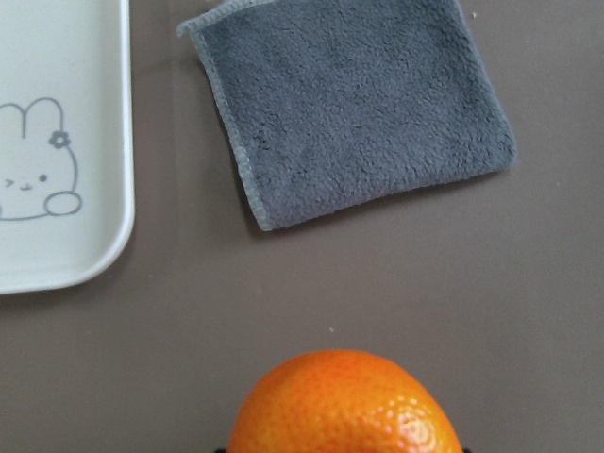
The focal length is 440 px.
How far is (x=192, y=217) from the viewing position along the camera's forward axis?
21.0 centimetres

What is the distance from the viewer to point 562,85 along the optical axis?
21.3 centimetres

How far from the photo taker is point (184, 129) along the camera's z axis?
0.220m

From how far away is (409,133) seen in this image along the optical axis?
200mm

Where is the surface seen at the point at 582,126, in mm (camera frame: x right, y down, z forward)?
(134, -47, 209)

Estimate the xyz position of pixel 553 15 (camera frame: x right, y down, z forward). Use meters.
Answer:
(0.127, -0.107, 0.221)

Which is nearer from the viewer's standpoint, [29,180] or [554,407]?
[554,407]

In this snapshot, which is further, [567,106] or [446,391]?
[567,106]

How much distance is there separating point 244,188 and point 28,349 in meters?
0.126

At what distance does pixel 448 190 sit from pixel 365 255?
5.0 centimetres

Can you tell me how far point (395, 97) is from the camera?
0.675 ft

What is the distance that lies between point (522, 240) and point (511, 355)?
0.052m

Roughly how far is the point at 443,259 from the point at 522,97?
9.0 centimetres

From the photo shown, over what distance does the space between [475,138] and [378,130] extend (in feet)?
0.142

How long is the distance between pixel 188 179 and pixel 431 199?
118 millimetres

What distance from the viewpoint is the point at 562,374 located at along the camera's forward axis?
0.188 m

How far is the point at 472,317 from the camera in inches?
7.65

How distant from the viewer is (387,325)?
0.642ft

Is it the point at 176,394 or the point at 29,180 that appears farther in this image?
the point at 29,180

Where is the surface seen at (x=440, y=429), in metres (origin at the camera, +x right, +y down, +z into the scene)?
(0.039, 0.058, 0.123)

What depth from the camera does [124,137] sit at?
8.30 inches
